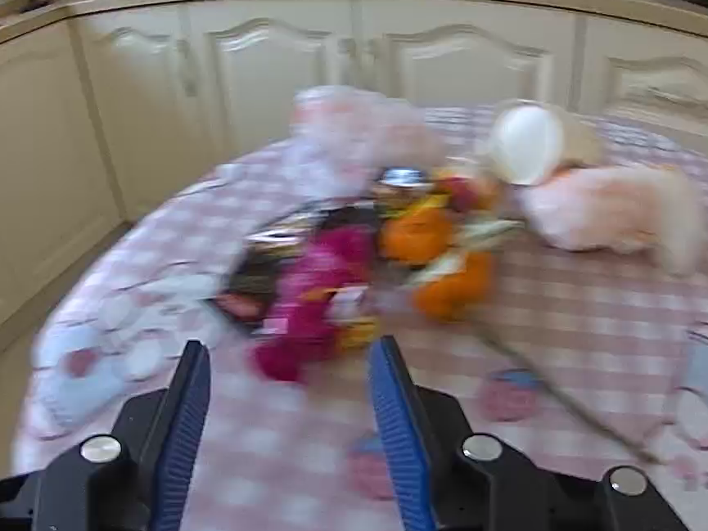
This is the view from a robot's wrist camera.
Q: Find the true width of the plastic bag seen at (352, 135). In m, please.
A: around 0.114 meters
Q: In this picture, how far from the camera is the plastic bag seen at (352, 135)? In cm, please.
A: around 34.8 centimeters
